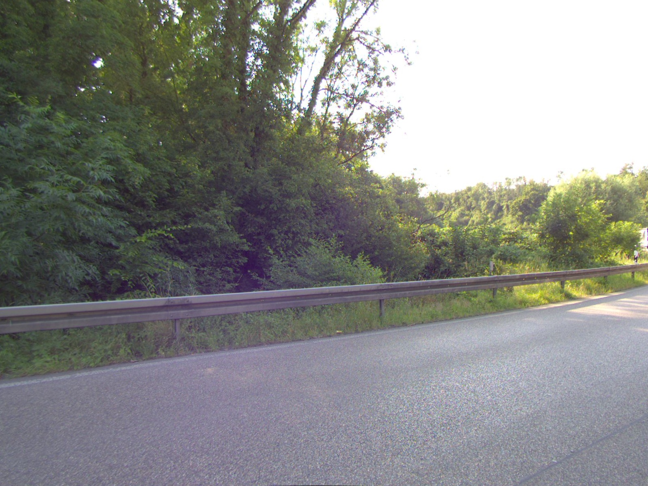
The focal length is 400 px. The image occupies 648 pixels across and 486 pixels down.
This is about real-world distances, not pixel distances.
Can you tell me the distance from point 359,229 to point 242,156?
23.6ft

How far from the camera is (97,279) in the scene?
26.1 feet

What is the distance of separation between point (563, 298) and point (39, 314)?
40.0 feet

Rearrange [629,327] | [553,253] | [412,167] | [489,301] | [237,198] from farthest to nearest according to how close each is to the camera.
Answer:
[412,167], [553,253], [237,198], [489,301], [629,327]

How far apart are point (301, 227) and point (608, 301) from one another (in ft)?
31.2

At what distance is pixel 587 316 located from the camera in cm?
851

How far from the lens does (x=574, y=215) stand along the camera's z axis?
18.7 m

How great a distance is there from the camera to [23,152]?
826 cm

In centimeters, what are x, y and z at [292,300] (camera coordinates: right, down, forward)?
(-54, 94, 674)

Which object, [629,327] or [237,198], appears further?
[237,198]

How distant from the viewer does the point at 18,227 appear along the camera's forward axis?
5.48 m

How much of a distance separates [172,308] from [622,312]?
9.50 m

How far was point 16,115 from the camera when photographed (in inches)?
264

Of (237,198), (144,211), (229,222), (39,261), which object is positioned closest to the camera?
(39,261)

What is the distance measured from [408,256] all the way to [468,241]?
538 cm

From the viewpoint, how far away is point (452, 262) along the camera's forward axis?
72.5 ft

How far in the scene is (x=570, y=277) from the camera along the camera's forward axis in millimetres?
14647

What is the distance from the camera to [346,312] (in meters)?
7.93

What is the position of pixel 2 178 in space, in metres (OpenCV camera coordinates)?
(-5.23, -1.00, 6.46)

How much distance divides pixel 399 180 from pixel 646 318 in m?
18.5

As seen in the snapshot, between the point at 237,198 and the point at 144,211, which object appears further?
the point at 237,198

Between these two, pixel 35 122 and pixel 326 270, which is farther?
pixel 326 270

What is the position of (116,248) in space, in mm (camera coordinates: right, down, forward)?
(-4672, 128, 8920)
